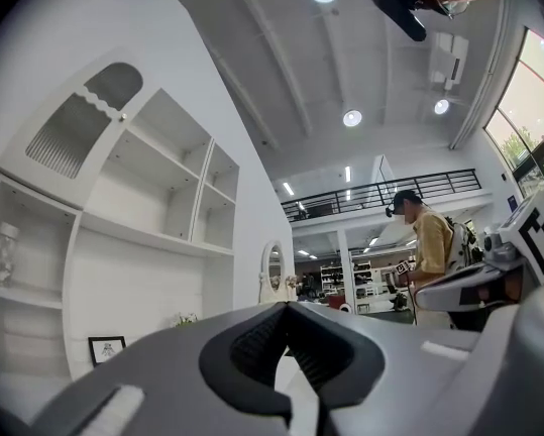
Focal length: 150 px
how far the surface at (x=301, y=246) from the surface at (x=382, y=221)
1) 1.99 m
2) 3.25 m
2)
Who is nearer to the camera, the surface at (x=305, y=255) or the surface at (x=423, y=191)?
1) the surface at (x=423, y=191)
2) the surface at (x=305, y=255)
1)
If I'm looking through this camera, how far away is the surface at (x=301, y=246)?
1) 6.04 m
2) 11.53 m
1)
